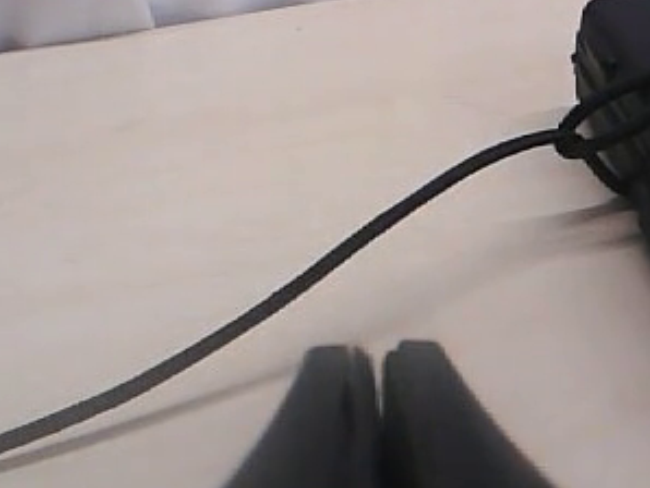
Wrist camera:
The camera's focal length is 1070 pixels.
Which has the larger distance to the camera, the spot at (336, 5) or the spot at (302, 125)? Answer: the spot at (336, 5)
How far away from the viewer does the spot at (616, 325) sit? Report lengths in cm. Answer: The spot at (616, 325) sits about 41.4 centimetres away.
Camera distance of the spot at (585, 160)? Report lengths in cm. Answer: 47.5 centimetres, roughly.
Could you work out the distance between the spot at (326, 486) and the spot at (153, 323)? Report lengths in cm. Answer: Straight line: 35.0 centimetres.
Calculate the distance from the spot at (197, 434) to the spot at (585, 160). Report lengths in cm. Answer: Somewhere around 21.2 centimetres.
